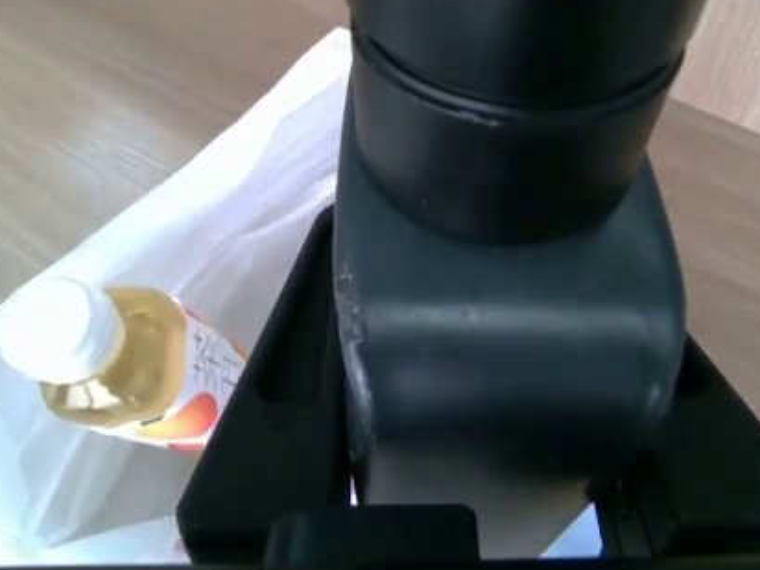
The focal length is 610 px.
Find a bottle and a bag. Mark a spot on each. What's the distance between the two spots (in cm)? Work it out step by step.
Bottle: at (135, 369), depth: about 26.0 cm
Bag: at (17, 489), depth: about 32.7 cm
Difference in the image plane: about 12.3 cm
Depth difference = 32.7 - 26.0 = 6.7 cm
Straight-line distance = sqrt(difference in the image plane^2 + depth difference^2) = sqrt(12.3^2 + 6.7^2) = 14.0 cm
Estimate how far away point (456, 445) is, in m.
0.07
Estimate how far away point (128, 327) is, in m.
0.26
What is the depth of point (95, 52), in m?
0.58
